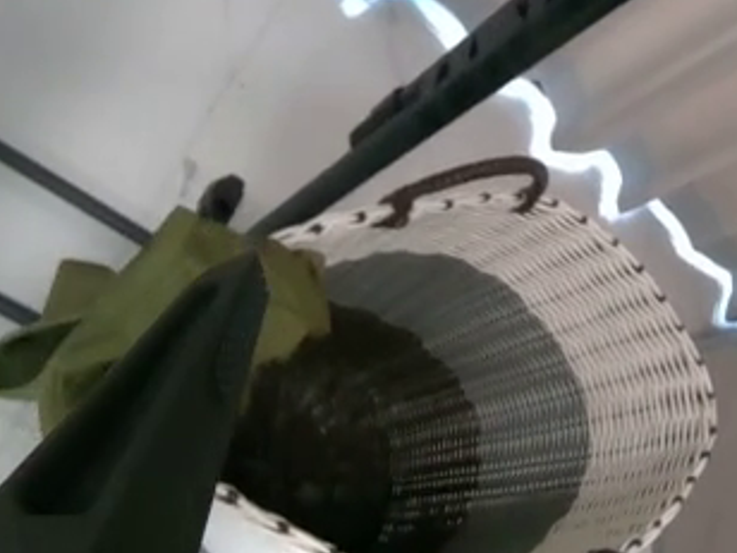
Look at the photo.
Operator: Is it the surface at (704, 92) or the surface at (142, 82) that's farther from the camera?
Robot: the surface at (704, 92)
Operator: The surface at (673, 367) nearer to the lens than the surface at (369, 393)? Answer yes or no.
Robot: yes
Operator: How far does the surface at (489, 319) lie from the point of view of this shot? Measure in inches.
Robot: roughly 32.3 in
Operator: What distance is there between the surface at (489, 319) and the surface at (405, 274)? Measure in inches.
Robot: roughly 4.9 in
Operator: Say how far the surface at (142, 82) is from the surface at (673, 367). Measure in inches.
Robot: roughly 27.4 in
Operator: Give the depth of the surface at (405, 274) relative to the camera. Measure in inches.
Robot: roughly 29.6 in
